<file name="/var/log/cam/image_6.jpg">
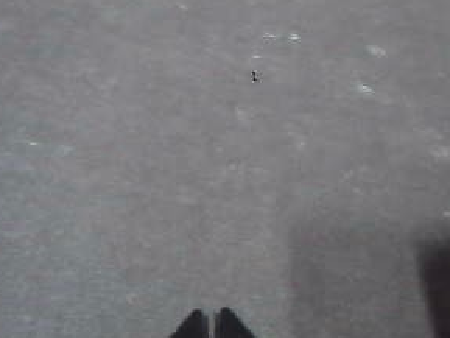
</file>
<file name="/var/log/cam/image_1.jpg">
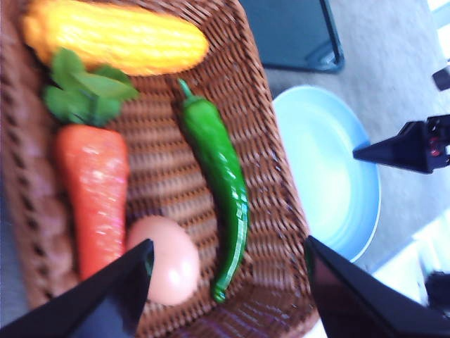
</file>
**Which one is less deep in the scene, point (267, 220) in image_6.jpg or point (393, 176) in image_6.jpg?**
Point (267, 220) in image_6.jpg.

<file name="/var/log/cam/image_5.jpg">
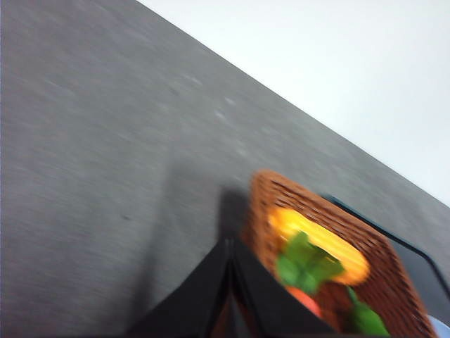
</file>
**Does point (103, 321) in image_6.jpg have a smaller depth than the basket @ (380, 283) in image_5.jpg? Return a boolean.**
True

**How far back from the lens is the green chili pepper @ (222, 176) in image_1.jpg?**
About 260 millimetres.

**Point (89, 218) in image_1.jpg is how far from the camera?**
About 190 millimetres.

